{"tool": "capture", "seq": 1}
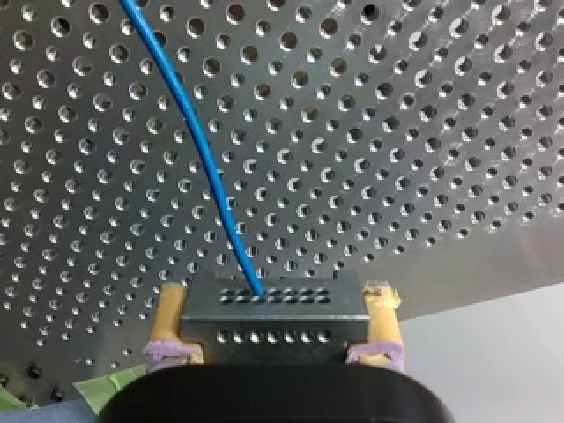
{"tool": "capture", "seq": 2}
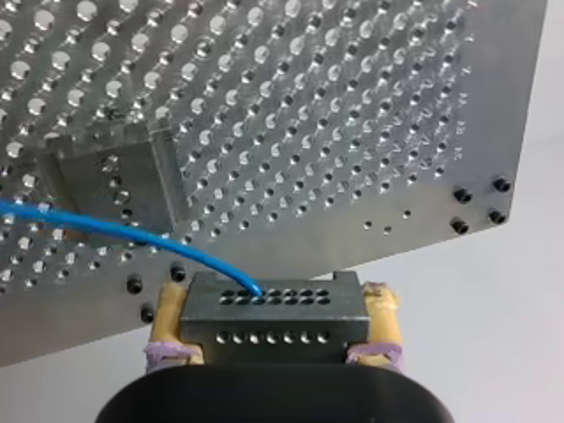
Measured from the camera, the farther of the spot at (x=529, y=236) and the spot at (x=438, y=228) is the spot at (x=529, y=236).
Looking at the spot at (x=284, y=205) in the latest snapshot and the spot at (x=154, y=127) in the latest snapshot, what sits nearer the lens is the spot at (x=154, y=127) in the latest snapshot.
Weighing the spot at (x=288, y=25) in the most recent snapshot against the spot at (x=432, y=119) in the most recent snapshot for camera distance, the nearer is the spot at (x=288, y=25) in the most recent snapshot.
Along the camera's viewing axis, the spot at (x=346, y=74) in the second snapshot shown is 31.9 cm out.
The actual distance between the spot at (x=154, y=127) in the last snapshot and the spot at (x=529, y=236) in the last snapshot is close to 47.8 cm.
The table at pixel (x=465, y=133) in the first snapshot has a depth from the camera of 30.2 cm.
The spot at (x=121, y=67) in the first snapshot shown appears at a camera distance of 26.3 cm.
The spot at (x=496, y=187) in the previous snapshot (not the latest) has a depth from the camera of 31.9 cm.
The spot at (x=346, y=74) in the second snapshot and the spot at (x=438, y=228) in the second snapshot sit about 15.6 cm from each other.
